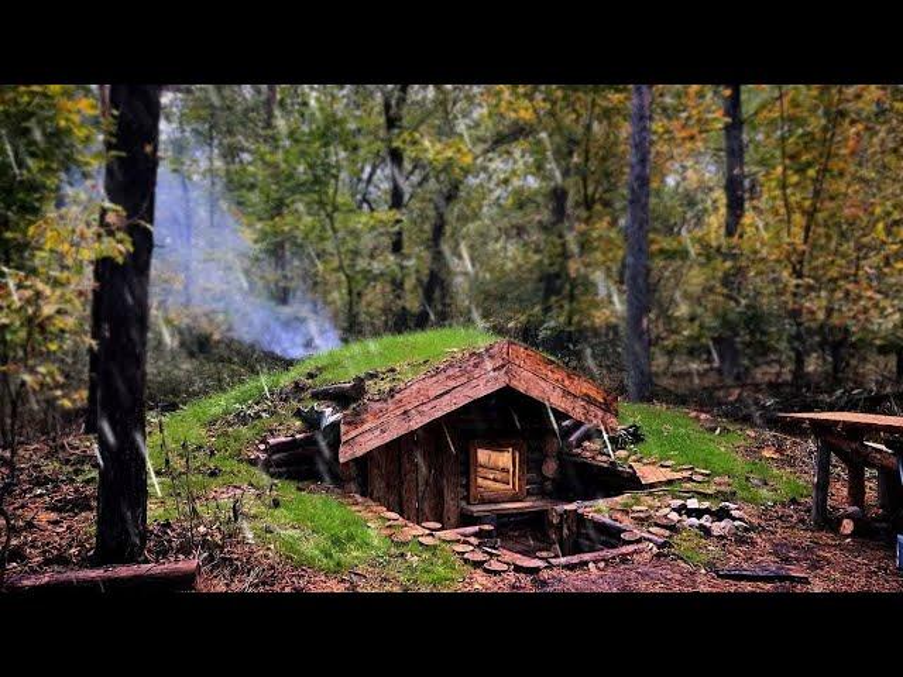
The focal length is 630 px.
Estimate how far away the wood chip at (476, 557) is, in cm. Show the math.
Edges: (462, 556), (490, 559)
True size: about 28.3 cm
Size in pixels = sqrt((490 - 462)^2 + (559 - 556)^2) = 28 px
Depth = focal length * true size / size in pixels = 630 * 28.3 / 28 = 636.8 cm
